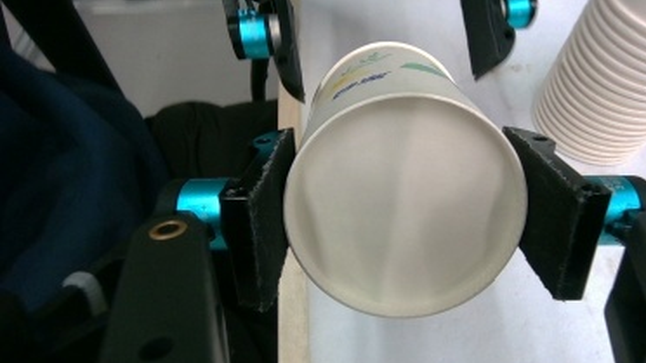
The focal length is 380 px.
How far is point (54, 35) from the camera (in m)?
0.408
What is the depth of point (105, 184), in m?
0.273
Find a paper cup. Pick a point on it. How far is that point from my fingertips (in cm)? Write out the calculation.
Where the fingertips would meet: at (397, 198), depth: about 11.2 cm
Paper cup: at (405, 198), depth: about 8.7 cm
Ahead = object depth - fingertip depth = 8.7 - 11.2 = -2.5 cm
Right of the fingertips: about 0.0 cm
Down from the fingertips: about -0.1 cm
Distance = sqrt(ahead^2 + right^2 + down^2) = sqrt((-2.5)^2 + 0.0^2 + (-0.1)^2) = 2.5 cm
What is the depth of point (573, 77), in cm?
20.4
